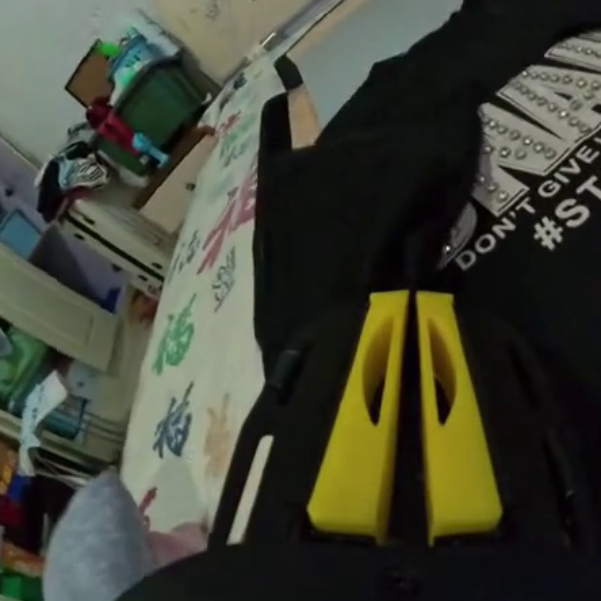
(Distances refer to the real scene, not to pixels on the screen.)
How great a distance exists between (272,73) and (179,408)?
1252mm

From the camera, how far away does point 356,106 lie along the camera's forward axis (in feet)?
1.454

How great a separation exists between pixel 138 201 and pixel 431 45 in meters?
1.815

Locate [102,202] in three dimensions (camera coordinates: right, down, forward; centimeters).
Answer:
(-117.3, -53.8, 206.6)

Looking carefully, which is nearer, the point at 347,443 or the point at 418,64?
the point at 347,443

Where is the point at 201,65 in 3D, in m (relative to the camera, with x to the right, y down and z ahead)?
(-0.627, -1.280, 1.901)

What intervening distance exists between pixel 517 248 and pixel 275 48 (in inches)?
74.71

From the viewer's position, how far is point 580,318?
140 mm

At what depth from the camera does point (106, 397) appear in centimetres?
228.4

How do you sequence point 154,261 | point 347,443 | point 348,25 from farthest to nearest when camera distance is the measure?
1. point 154,261
2. point 348,25
3. point 347,443

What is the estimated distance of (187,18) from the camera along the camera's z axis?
171.7 cm

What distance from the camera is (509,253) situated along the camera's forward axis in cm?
18.4

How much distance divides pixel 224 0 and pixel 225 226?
177.4cm

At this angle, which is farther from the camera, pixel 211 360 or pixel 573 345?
pixel 211 360

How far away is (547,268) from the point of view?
0.163m

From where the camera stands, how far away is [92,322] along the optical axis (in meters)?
2.462

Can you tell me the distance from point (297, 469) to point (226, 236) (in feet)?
1.791

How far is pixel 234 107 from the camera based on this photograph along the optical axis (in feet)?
4.508

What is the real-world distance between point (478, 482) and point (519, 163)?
0.222 metres

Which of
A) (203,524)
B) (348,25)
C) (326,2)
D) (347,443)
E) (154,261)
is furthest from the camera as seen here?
(154,261)

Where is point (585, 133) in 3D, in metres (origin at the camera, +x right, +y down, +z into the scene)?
(0.171, -0.107, 0.175)

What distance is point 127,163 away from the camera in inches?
77.22

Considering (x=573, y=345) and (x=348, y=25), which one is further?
(x=348, y=25)
